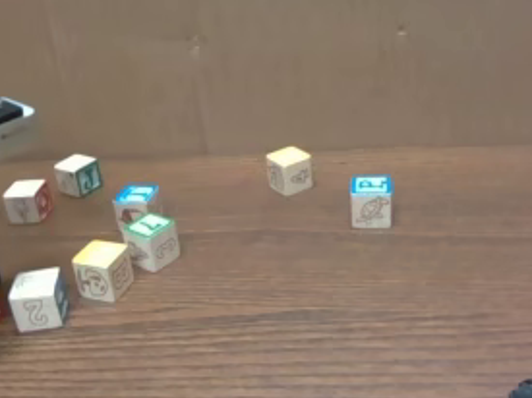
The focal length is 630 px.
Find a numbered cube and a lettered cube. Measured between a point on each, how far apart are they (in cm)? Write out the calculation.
Numbered cube: at (39, 288), depth ≈ 41.3 cm
Lettered cube: at (151, 232), depth ≈ 46.2 cm
Gap in the image plane ≈ 7.7 cm
Depth gap = 46.2 - 41.3 = 4.9 cm
Distance = √(gap in the image plane² + depth gap²) = √(7.7² + 4.9²) = 9.1 cm
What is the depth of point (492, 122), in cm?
58.4
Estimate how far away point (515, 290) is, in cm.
39.4
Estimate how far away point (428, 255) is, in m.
0.44
